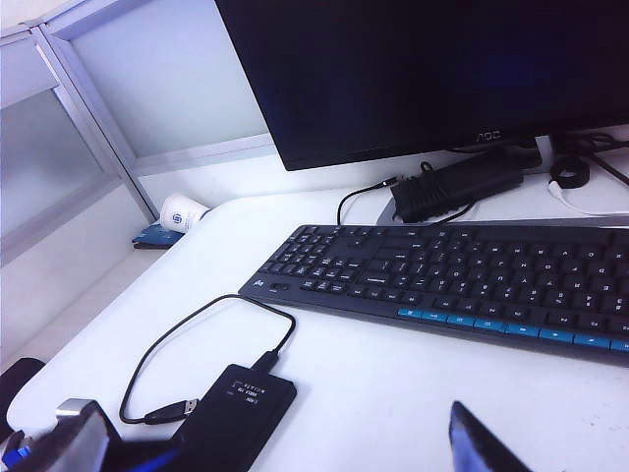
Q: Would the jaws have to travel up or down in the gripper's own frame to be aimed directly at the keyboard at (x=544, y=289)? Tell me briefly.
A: It's down in the gripper's frame.
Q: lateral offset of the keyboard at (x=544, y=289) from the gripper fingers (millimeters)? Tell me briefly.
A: For the keyboard: 183 mm to the right.
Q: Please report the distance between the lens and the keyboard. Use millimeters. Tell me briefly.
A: 358 mm or so.
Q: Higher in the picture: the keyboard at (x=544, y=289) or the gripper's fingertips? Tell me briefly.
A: The keyboard at (x=544, y=289) is higher in the picture.
